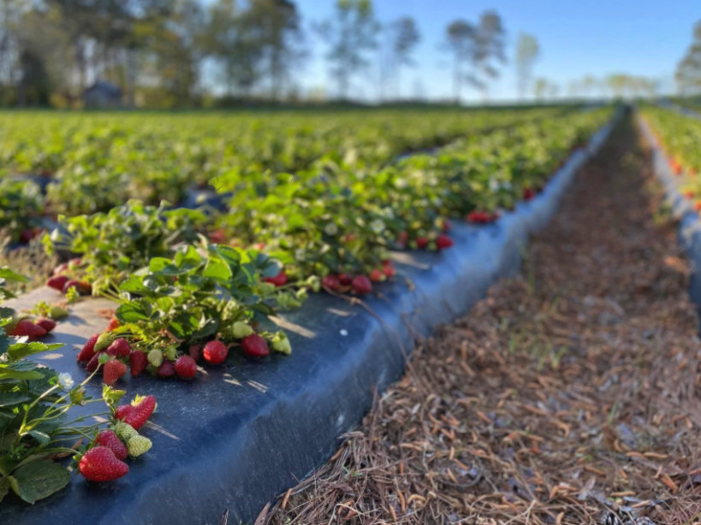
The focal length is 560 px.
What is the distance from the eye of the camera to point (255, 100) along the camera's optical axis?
48.8m

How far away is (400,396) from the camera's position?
2.83 metres

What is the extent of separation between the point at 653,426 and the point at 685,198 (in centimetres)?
521

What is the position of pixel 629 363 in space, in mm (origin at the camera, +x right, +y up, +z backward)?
(1788, -650, -3609)

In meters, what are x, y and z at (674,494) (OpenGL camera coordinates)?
(1.35, -0.97, -2.34)

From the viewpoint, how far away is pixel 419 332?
3.31 metres

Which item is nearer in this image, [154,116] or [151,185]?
[151,185]

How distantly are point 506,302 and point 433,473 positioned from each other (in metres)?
2.32

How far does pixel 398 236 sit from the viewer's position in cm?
403

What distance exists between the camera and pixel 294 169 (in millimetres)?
7082

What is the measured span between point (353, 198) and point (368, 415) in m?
1.24

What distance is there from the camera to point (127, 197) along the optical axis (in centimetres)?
495

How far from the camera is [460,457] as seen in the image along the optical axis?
2584 millimetres

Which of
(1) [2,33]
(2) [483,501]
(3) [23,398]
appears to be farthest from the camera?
(1) [2,33]

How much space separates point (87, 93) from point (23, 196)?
4543cm

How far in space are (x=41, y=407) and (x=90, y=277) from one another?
137cm

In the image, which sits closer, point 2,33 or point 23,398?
point 23,398

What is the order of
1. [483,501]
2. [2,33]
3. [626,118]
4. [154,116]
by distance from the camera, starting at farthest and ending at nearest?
[2,33]
[626,118]
[154,116]
[483,501]

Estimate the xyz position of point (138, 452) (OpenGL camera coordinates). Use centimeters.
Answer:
(-61, -55, -161)

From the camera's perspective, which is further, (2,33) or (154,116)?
(2,33)

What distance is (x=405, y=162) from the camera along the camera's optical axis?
471cm

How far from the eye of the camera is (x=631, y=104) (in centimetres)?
6906

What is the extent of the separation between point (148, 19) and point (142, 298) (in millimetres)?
57203
